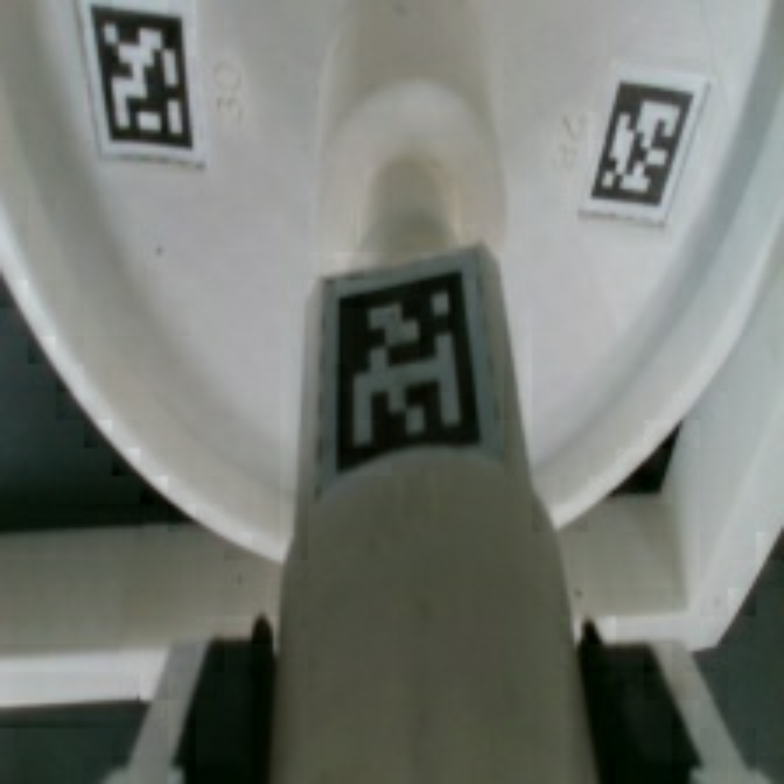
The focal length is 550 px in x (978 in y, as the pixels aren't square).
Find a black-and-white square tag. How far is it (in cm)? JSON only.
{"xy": [141, 54], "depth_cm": 12.8}
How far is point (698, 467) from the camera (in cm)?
19.0
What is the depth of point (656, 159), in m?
0.148
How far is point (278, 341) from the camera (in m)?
0.168
